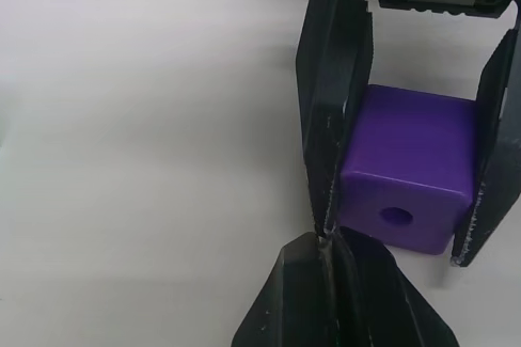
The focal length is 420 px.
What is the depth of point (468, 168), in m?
0.091
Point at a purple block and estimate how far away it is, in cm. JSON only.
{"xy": [414, 177], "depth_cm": 8.9}
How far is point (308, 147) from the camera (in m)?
0.096
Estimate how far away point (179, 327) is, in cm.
10.4
